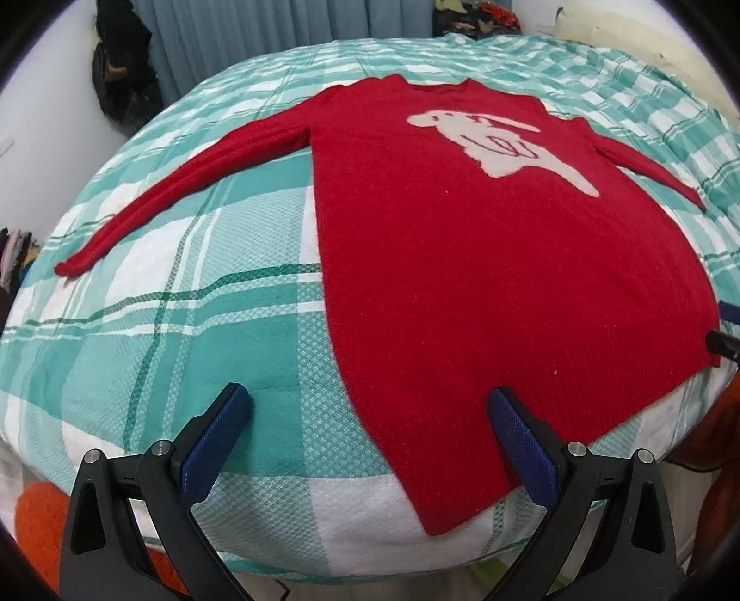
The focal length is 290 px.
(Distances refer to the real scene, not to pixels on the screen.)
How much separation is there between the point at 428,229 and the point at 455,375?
77 millimetres

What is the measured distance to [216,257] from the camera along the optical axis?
151 mm

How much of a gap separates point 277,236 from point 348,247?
0.146ft

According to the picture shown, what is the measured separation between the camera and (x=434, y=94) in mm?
313

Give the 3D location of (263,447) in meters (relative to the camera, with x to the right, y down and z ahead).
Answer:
(-0.039, 0.054, 0.095)

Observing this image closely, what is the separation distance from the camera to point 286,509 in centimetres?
8.8

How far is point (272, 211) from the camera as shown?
0.168 meters

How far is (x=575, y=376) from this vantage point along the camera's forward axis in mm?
98

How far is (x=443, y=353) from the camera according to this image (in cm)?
10.9

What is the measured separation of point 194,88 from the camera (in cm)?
64.9

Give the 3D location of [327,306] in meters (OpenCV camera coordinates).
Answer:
(-0.017, 0.000, 0.123)

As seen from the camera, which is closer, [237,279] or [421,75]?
[237,279]

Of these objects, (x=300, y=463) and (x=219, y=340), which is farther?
(x=219, y=340)

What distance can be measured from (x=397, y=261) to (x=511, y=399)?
78 millimetres

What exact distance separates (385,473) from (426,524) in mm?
27

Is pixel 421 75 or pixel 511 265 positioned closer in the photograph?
pixel 511 265

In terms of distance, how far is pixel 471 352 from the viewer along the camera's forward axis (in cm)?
10.8

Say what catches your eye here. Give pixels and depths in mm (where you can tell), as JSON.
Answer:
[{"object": "red long-sleeved sweater", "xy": [486, 277], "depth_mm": 125}, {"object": "dark bag", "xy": [120, 74]}]
